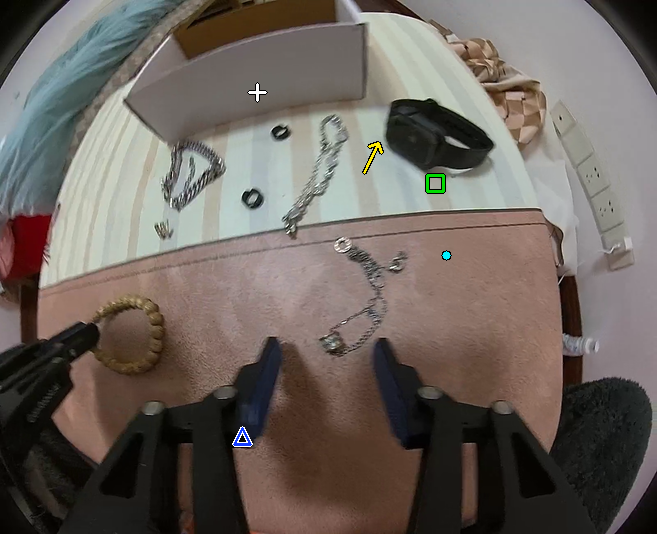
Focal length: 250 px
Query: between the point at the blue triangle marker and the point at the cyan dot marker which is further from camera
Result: The point at the cyan dot marker.
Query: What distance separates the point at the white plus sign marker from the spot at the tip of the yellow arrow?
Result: ~0.101 m.
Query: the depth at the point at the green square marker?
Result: ~0.149 m.
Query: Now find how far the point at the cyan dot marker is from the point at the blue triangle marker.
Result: ~0.139 m.
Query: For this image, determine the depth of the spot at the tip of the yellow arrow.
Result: ~0.158 m.
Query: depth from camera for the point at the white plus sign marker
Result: ~0.149 m.
